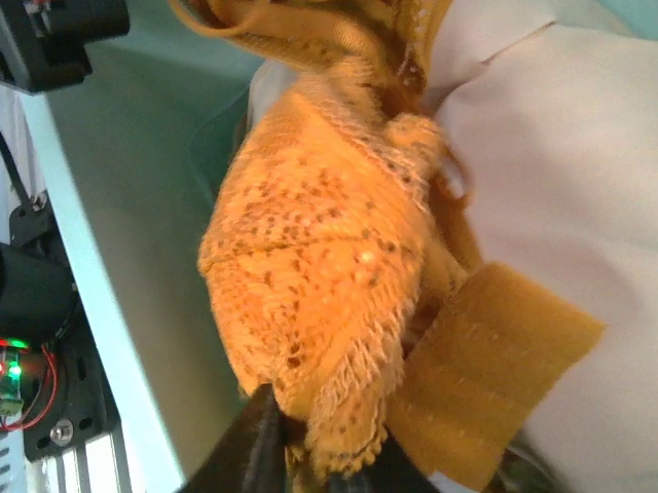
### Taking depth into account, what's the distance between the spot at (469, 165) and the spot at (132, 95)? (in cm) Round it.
17 centimetres.

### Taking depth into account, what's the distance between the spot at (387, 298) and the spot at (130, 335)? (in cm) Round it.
8 centimetres.

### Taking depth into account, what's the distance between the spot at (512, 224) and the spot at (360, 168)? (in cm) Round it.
8 centimetres.

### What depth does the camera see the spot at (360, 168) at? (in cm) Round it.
8 centimetres.

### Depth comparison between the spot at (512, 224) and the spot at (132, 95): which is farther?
The spot at (132, 95).

